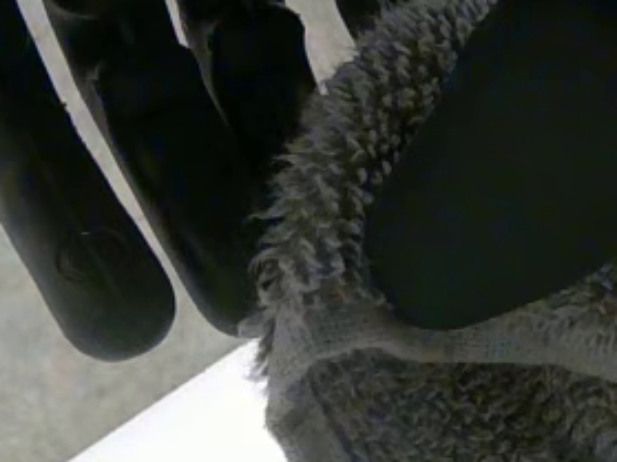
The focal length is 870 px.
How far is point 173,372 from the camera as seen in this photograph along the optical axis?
655 millimetres

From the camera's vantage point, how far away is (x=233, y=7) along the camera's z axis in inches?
5.94

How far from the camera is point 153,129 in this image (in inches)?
5.35

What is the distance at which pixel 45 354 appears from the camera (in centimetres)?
63.1

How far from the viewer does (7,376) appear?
62.5 centimetres

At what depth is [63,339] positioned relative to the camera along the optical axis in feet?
2.080

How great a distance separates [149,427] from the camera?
60.8 cm
